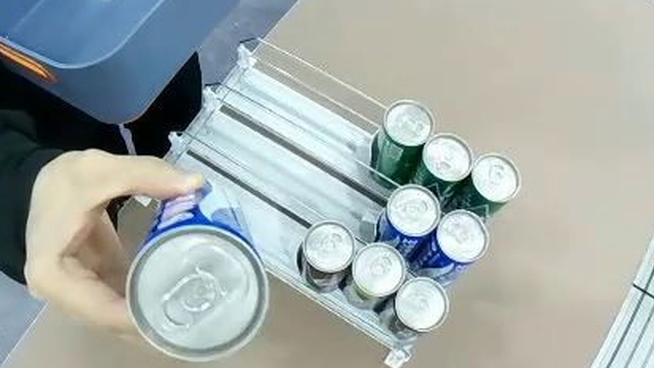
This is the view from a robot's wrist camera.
Give your best guess for how wide the blue can at <410, 216> is.
(1) 2 centimetres (2) 5 centimetres
Answer: (2)
